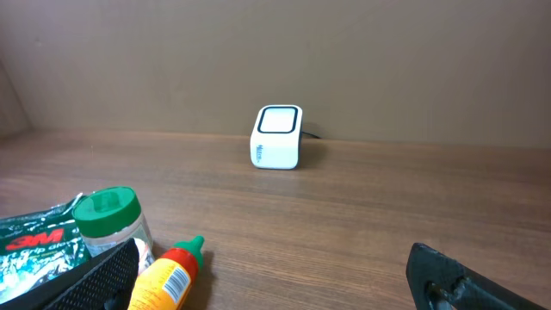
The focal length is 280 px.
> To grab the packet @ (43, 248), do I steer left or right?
Left, no doubt.
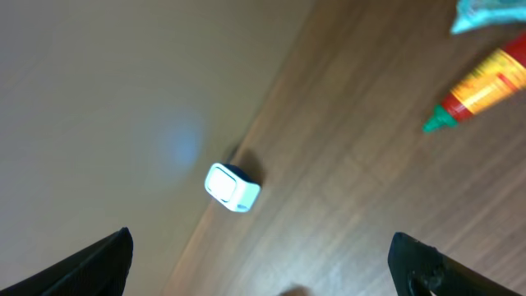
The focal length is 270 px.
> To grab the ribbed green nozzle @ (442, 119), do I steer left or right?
Right, no doubt.
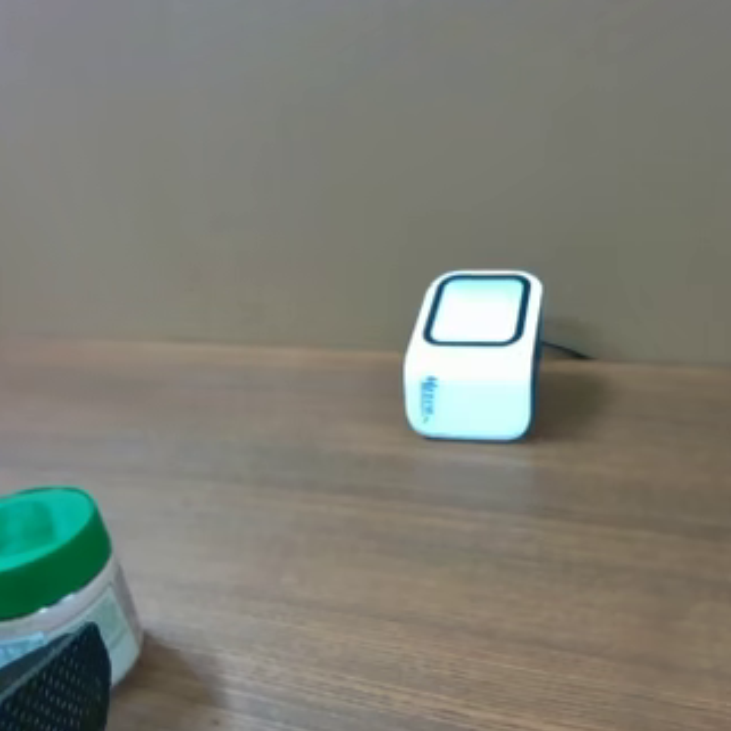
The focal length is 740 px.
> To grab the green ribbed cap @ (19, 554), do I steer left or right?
Left, no doubt.
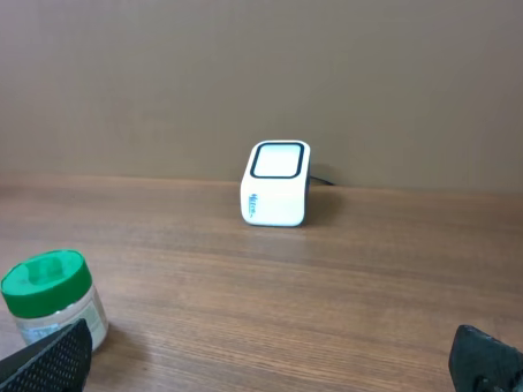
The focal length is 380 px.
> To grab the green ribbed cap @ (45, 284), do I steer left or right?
Left, no doubt.
